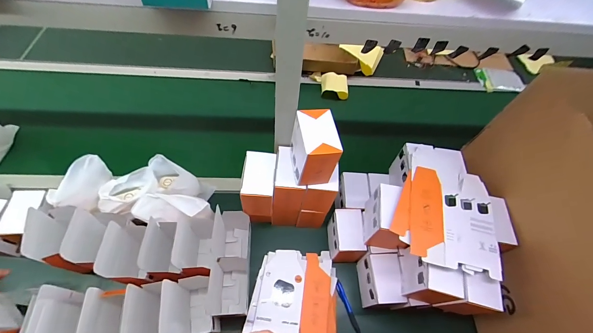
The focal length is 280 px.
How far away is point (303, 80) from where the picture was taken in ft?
3.37

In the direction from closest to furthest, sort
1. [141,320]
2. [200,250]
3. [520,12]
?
[520,12], [141,320], [200,250]

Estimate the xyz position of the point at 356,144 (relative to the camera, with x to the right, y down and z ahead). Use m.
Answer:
(0.215, -0.079, 1.019)

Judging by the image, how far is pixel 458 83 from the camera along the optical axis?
105.4cm

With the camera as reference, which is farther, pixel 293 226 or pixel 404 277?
pixel 293 226

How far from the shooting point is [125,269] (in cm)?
55.4

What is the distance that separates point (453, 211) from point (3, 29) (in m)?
1.54

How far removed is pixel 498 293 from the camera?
479mm

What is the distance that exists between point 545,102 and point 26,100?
136.0 cm

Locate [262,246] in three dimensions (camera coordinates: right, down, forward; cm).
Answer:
(-8.7, 20.3, 71.7)

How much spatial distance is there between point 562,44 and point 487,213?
30.3 centimetres

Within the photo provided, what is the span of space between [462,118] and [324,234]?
0.50 m

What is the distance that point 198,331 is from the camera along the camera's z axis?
60.1 centimetres

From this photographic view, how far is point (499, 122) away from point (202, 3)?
1.983 feet

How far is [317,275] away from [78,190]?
559 millimetres

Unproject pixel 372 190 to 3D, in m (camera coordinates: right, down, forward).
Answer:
(0.180, 0.056, 0.671)

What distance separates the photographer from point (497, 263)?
484mm

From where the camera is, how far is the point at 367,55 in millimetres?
1051

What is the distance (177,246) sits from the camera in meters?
0.57

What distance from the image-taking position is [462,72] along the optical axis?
1.10 m

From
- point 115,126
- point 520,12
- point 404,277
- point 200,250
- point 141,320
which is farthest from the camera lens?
point 115,126

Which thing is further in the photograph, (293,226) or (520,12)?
(293,226)

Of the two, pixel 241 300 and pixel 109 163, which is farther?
pixel 109 163
